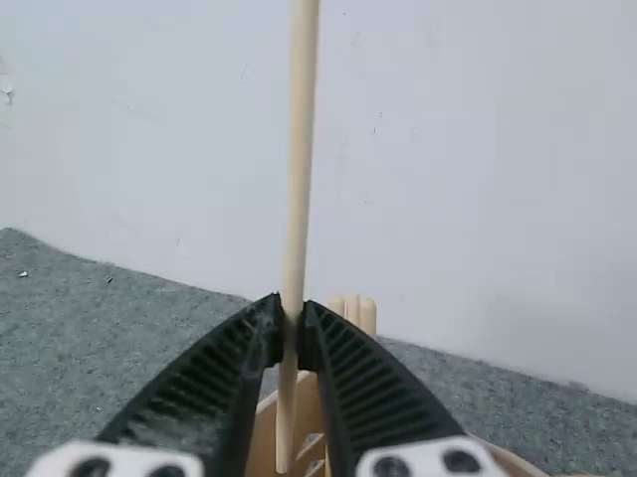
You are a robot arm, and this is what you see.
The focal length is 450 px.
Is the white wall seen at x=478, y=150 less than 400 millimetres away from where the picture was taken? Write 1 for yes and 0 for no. 1
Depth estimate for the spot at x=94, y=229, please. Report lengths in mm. 491 millimetres
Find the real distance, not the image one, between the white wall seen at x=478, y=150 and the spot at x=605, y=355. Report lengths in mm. 187 millimetres
